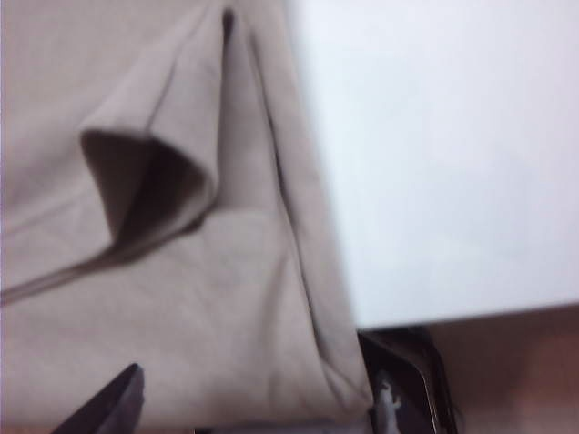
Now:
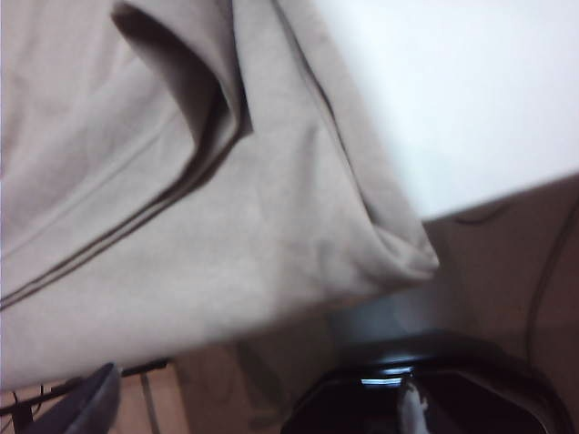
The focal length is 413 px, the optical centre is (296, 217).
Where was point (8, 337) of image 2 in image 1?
out of view
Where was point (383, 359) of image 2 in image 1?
hidden
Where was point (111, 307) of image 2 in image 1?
[19, 363]
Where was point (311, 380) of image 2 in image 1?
hidden
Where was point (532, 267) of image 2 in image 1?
hidden
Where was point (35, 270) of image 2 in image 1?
out of view
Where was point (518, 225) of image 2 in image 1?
hidden
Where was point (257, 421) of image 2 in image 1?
hidden
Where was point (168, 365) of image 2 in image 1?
hidden
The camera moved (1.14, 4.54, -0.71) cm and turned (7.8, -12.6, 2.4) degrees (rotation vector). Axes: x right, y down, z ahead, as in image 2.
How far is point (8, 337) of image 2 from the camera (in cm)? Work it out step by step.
Match in image 1: out of view, so can't triangulate
Estimated depth ≈ 24.1 cm
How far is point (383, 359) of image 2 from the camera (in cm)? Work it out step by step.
Match in image 1: hidden, so can't triangulate
Estimated depth ≈ 89.3 cm
